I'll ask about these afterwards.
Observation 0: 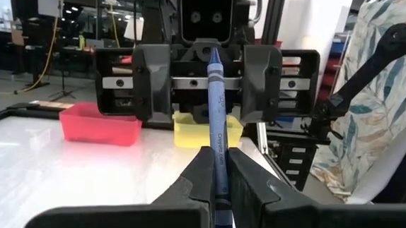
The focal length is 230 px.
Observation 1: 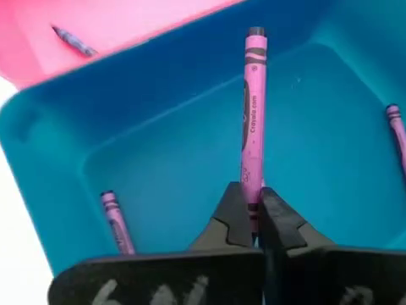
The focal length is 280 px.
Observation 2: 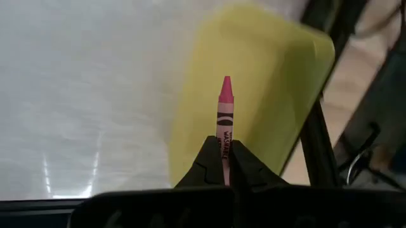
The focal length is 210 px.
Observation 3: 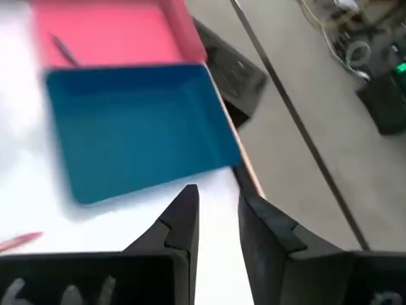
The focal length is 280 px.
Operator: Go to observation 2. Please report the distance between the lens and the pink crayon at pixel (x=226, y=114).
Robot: ~9.6 centimeters
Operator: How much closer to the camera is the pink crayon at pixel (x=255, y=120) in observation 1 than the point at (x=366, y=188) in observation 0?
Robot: 180.2 centimeters
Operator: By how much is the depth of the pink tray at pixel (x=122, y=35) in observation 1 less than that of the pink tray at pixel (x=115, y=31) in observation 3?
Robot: 28.4 centimeters
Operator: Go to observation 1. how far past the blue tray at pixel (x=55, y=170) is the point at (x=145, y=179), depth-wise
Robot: ~3.0 centimeters
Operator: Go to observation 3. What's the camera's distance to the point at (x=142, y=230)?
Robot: ~39.6 centimeters
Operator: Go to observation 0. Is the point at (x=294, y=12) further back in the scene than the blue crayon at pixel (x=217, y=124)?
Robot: Yes
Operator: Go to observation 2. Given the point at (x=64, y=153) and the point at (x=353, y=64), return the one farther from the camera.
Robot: The point at (x=353, y=64)
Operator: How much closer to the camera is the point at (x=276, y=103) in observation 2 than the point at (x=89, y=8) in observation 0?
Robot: 338.3 centimeters
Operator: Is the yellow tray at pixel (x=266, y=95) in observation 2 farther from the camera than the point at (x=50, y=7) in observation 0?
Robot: No
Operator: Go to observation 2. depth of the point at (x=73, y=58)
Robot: ~17.9 centimeters
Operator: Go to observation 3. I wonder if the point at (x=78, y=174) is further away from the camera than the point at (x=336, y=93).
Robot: No
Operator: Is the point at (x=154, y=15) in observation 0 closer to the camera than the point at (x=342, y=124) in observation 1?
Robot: No
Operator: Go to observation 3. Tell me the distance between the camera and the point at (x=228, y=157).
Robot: ~46.5 centimeters
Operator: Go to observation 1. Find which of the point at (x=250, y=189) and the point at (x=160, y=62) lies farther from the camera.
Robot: The point at (x=160, y=62)
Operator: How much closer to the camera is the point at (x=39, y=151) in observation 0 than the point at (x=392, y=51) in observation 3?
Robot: 220.6 centimeters
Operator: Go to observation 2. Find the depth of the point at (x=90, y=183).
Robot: ~22.9 centimeters
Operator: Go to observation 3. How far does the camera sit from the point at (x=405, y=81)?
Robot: ~240.6 centimeters
